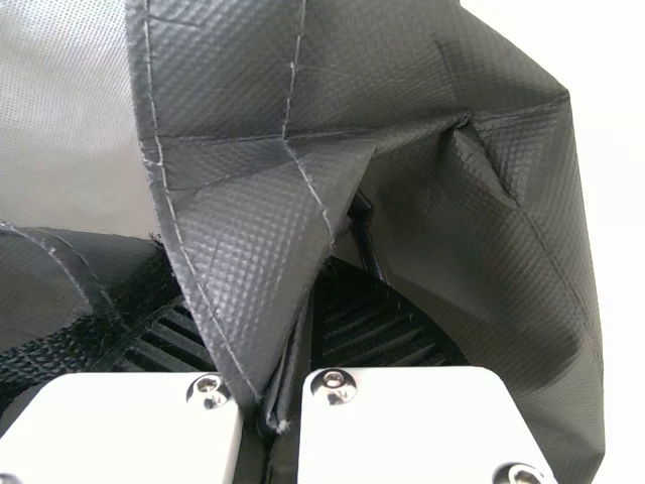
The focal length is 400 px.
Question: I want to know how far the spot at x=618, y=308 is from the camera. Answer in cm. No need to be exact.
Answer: 31

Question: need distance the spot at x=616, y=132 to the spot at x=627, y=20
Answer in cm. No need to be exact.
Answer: 9

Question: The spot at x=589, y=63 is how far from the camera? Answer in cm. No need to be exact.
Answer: 29

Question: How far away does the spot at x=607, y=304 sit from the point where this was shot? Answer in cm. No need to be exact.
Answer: 31

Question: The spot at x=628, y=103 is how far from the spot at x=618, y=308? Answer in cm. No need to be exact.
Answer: 16

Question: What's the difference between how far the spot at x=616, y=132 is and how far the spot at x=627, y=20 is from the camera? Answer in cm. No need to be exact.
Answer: 6

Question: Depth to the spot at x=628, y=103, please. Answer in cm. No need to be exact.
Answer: 30

